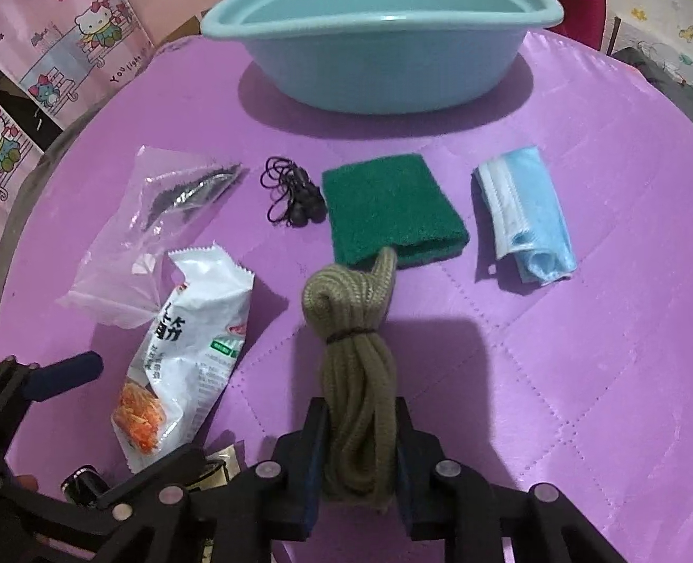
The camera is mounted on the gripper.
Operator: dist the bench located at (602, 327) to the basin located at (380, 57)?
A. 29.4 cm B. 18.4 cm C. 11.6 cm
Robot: B
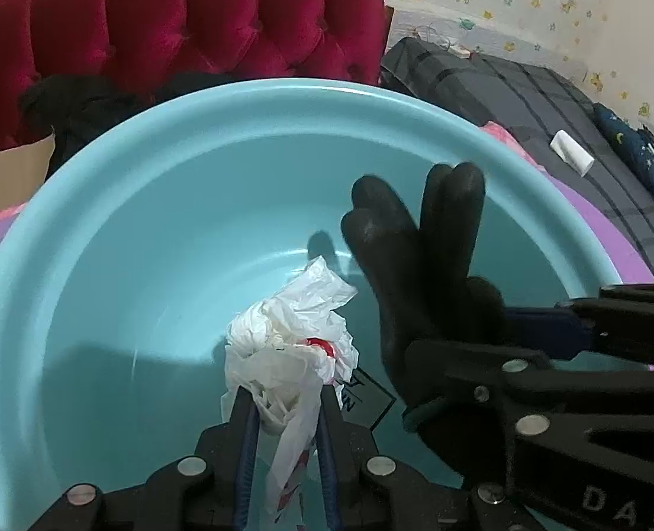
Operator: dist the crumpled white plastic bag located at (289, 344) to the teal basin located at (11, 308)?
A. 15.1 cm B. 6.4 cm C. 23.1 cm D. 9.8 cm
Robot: D
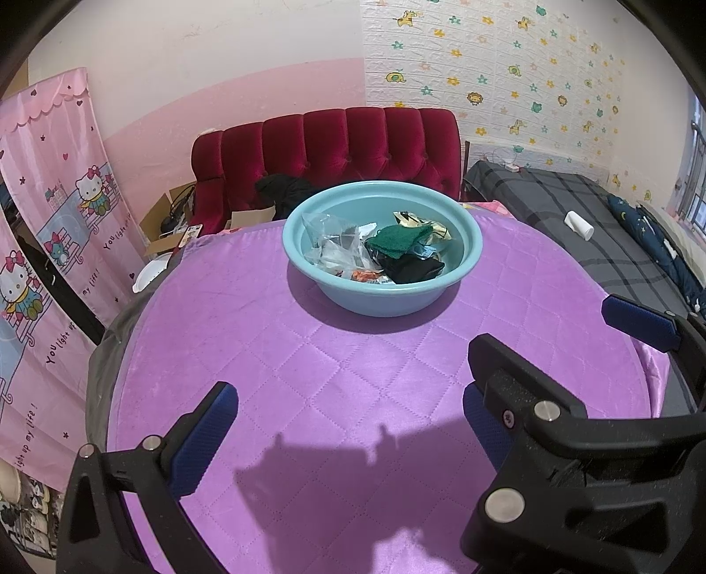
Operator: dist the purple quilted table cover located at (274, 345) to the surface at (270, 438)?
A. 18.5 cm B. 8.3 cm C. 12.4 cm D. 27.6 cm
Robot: C
